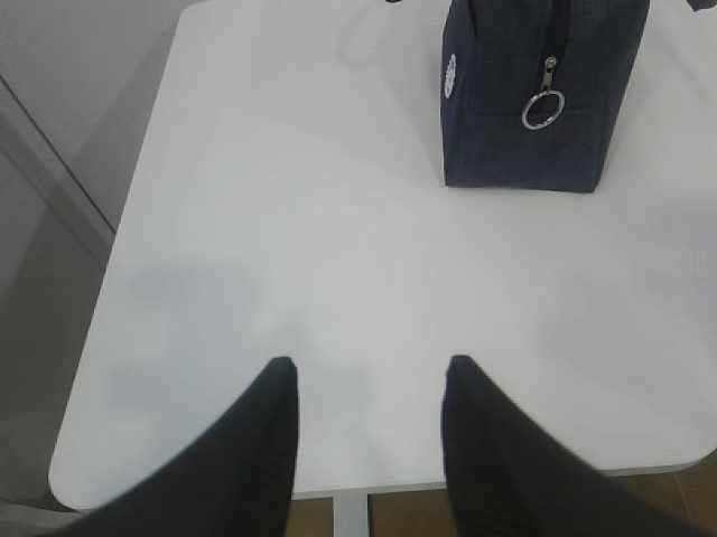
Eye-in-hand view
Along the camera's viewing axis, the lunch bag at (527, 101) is 38.4 cm out.
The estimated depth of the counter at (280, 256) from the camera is 44.5 cm.
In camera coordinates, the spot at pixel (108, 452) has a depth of 36.2 cm.
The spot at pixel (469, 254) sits 42.6 cm from the camera.
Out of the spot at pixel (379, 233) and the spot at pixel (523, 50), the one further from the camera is the spot at pixel (379, 233).
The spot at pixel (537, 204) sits 44.9 cm from the camera.
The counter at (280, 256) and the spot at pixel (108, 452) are 18.1 cm apart.
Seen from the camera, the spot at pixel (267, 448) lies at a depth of 9.0 cm.
